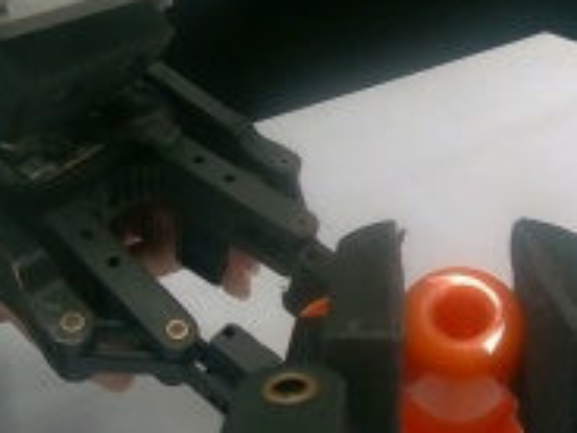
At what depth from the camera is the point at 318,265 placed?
179 millimetres

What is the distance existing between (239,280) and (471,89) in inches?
14.15

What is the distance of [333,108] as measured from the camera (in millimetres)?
536

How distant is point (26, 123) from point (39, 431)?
0.180m

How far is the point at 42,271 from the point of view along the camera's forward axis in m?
0.159

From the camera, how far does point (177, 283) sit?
37.0cm

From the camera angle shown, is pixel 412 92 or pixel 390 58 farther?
pixel 390 58

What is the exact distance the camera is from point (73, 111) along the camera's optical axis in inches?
6.77

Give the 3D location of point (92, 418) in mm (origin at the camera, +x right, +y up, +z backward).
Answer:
(-80, -85, -297)

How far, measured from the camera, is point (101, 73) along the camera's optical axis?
0.161 metres

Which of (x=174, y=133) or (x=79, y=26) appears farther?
(x=174, y=133)

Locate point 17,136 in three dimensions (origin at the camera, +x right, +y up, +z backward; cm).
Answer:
(-6.0, 1.8, -16.6)

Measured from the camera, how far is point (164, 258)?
22.7cm

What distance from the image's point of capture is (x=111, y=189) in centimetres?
18.7

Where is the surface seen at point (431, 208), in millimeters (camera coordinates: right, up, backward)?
(81, 4, -381)

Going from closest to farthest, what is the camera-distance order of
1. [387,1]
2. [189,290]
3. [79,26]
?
[79,26], [189,290], [387,1]

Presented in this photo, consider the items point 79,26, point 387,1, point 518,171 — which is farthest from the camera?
point 387,1

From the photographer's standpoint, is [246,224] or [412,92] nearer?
[246,224]

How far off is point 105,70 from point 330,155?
1.025 feet

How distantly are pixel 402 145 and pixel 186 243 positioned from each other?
27.0 cm

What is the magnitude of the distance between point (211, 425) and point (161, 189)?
11.9 centimetres

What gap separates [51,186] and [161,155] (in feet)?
0.096

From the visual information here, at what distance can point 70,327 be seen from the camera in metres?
0.155
